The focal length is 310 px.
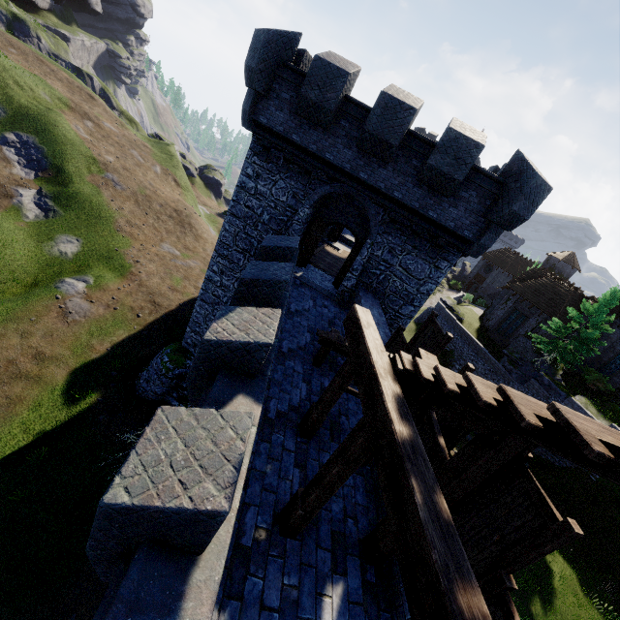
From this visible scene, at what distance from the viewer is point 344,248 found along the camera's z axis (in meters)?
22.1

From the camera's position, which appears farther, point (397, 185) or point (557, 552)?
point (557, 552)

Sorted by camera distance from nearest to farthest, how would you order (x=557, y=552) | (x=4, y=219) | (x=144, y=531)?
(x=144, y=531) → (x=557, y=552) → (x=4, y=219)

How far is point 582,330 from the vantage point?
86.6ft

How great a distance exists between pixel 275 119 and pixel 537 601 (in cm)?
2731

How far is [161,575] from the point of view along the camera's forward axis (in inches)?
129

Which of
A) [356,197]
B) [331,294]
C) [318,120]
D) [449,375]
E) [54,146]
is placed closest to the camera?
[449,375]

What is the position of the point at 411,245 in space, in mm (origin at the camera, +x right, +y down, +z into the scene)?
(4067, -2588, 12453)

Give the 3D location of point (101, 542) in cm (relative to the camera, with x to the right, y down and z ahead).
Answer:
(-235, 263, 350)

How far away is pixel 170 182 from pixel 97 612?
43920 mm

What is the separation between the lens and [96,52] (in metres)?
70.0

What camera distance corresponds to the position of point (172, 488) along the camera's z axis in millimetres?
3307

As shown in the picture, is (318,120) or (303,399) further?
(318,120)

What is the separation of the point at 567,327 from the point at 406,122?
26.3m

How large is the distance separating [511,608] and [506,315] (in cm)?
3921

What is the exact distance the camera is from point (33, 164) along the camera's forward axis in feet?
92.5

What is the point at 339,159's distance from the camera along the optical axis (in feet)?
38.7

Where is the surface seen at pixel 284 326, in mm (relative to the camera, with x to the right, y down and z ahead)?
(-853, 563, 10297)

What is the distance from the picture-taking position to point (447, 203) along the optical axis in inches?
446

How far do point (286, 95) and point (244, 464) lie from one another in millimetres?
12347

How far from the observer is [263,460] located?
6039 millimetres

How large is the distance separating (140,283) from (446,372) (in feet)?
85.6

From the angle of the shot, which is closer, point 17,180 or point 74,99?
point 17,180
